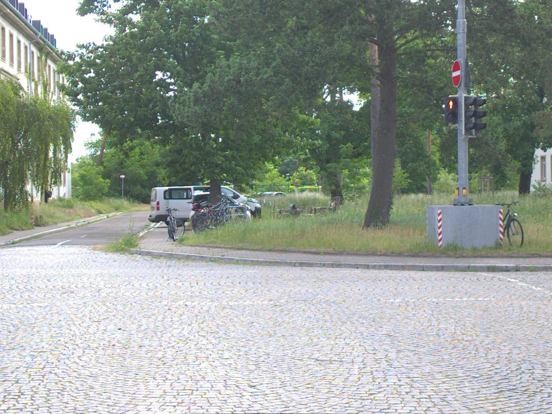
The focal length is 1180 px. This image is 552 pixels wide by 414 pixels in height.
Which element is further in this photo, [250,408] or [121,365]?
[121,365]

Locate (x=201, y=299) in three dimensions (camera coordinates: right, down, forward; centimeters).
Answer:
(-104, 129, 1652)

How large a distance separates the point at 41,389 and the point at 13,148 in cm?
4999

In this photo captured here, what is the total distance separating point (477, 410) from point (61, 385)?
10.7 ft

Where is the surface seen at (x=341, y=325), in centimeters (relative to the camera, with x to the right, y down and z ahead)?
(74, 134, 1349)

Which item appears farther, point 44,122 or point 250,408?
point 44,122

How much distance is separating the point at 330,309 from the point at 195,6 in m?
29.4

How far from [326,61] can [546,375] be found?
65.4 feet

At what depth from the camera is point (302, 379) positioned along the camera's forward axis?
9.51 meters

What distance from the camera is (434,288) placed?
18043mm

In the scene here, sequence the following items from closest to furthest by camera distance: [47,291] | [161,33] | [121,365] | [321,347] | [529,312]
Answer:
[121,365] → [321,347] → [529,312] → [47,291] → [161,33]

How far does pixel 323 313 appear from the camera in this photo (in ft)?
48.5

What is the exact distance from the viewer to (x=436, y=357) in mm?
10873

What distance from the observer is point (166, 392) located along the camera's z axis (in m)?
8.96

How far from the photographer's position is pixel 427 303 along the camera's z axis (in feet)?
52.3

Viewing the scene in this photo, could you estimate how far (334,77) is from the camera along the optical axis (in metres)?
30.2

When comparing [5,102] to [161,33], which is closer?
[161,33]

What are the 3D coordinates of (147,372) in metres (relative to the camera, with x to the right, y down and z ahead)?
(-1.06, 1.36, 9.75)

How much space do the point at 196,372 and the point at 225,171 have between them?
35.7m

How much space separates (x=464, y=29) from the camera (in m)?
28.1

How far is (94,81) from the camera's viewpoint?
4450 cm

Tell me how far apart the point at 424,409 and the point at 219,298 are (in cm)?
865

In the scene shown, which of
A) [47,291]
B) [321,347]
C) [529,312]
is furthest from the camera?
[47,291]
